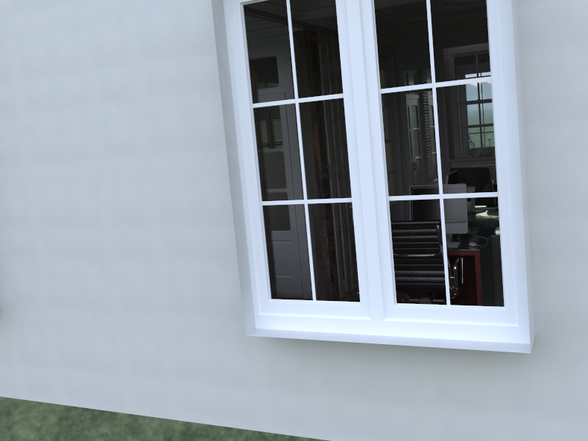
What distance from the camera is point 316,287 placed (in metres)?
7.04

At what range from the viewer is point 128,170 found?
4185 millimetres

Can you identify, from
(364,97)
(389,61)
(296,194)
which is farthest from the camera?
(389,61)

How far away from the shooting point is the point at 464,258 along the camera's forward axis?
625 cm

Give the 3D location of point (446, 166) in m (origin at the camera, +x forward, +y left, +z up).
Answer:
(8.80, -2.03, 0.72)

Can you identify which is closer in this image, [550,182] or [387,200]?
[550,182]

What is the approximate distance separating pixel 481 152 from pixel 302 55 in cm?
299

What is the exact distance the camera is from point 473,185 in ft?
23.3

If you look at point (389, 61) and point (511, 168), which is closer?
point (511, 168)

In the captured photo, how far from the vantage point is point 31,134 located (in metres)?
4.48

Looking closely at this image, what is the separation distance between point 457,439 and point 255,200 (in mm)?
1683

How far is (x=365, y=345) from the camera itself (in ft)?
12.1

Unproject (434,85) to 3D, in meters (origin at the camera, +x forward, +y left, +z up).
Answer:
(3.21, -0.69, 0.66)

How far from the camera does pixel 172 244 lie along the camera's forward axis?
13.6 ft

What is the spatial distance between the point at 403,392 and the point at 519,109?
1638 millimetres

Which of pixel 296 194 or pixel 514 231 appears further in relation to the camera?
pixel 296 194

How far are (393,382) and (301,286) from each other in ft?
11.3

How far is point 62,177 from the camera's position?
14.5 feet

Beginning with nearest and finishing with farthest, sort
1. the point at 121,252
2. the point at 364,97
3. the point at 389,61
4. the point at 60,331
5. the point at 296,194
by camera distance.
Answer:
the point at 364,97
the point at 121,252
the point at 60,331
the point at 296,194
the point at 389,61

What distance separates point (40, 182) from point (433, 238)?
290cm

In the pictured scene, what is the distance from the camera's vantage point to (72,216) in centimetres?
444

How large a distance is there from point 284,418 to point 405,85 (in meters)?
5.93

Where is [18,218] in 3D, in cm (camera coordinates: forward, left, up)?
(466, 196, 1)
